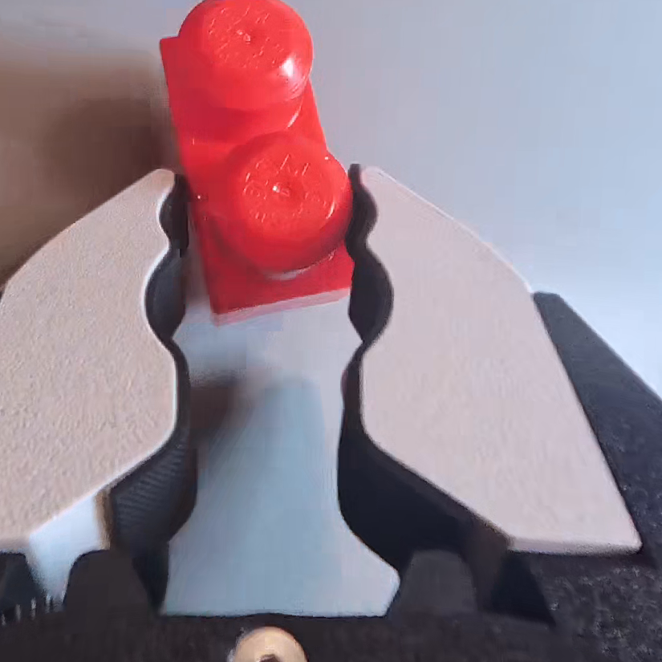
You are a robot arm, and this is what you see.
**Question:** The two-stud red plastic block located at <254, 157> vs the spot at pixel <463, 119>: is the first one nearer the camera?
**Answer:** Yes.

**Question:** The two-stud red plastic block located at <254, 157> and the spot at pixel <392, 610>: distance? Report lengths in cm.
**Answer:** About 7.5 cm.

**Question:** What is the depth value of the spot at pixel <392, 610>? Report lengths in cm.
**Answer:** About 6.4 cm.

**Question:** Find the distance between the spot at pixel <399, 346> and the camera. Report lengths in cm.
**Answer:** About 8.7 cm.

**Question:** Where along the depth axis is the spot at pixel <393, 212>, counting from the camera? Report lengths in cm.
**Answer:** About 11.1 cm.

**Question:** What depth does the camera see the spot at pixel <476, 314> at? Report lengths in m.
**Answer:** About 0.093 m.

